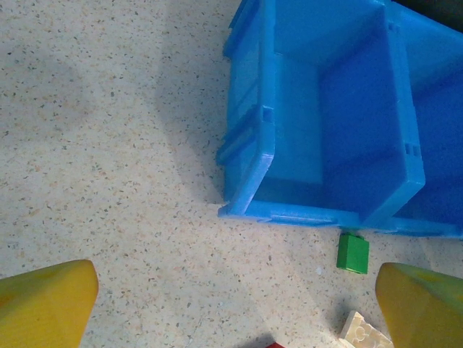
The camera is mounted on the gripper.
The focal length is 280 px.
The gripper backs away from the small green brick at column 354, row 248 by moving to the left.
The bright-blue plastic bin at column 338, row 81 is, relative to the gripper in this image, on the right.
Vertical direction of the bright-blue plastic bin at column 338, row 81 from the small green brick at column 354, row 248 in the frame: up
